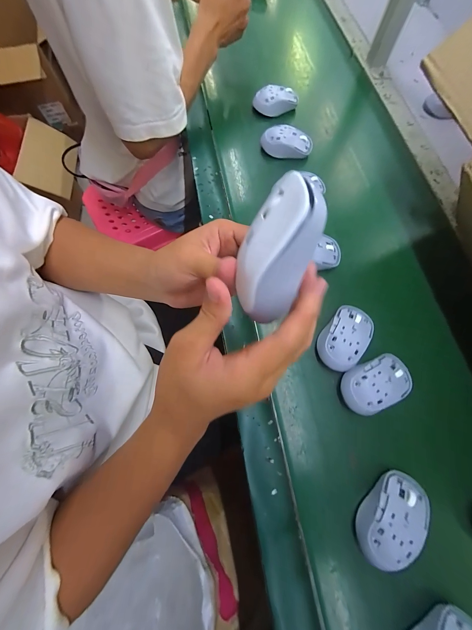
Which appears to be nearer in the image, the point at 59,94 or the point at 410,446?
the point at 410,446

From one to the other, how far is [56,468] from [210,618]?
1.325 feet

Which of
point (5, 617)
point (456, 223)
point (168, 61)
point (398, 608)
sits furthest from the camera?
point (456, 223)

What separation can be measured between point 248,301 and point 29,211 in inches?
12.18

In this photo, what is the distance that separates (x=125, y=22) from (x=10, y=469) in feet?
1.62

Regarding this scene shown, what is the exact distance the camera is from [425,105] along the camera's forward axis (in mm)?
549

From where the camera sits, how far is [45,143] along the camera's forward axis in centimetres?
104.7

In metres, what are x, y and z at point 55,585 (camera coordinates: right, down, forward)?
(-0.153, 0.229, 0.207)

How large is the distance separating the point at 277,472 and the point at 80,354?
291mm

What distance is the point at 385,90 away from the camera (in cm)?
56.6

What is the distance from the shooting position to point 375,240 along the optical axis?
1.480ft

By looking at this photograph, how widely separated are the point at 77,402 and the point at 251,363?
0.24m

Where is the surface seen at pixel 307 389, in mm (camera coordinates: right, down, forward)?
(105, 109, 357)

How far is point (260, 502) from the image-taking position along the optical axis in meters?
0.30

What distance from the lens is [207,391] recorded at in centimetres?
16.2

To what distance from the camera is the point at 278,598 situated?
26.6 centimetres

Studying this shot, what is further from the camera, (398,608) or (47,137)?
(47,137)

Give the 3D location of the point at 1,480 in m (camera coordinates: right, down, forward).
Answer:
(-0.168, 0.119, 0.175)

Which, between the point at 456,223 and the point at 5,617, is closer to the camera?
the point at 5,617

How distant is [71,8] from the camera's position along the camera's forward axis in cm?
28.8

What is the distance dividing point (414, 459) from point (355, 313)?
0.20m

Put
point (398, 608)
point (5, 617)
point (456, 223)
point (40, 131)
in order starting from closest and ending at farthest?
point (5, 617)
point (398, 608)
point (456, 223)
point (40, 131)

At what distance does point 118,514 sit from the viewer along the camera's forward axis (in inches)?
9.53
